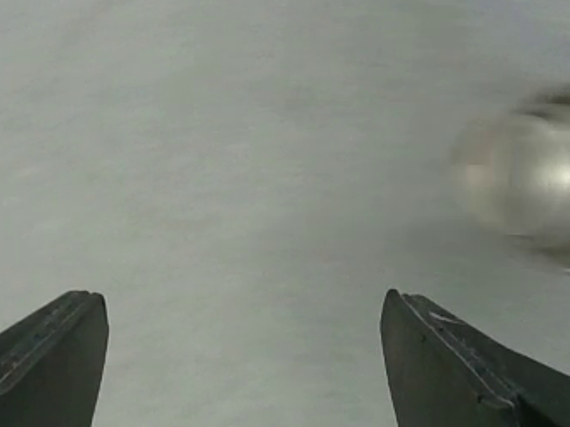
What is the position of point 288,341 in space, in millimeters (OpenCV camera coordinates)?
(1, 68, 357)

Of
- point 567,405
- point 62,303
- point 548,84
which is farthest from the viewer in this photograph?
point 548,84

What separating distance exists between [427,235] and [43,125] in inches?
8.37

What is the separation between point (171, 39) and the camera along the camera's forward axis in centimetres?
35.0

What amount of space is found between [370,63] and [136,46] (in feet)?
0.402

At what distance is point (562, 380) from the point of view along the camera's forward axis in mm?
94

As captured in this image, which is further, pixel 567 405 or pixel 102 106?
pixel 102 106

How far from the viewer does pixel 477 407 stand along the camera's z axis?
0.298 ft

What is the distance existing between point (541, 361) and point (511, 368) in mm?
280

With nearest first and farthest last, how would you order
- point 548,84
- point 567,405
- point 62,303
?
1. point 567,405
2. point 62,303
3. point 548,84

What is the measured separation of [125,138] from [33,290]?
0.322 ft

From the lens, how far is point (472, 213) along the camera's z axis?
0.349 m

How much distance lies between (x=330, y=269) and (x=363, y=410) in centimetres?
7.7

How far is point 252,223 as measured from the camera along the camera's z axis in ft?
1.161

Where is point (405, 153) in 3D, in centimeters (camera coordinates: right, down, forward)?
(6.1, -3.1, 34.8)

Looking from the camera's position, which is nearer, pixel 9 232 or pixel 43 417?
pixel 43 417

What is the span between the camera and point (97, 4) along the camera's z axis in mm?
351

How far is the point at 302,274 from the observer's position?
1.163ft

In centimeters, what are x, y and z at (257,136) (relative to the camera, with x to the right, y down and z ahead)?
(-1.5, -4.0, 35.1)

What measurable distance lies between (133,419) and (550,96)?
27.7 cm

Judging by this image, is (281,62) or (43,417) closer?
(43,417)

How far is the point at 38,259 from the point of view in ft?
1.181

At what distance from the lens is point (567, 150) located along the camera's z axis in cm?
34.5
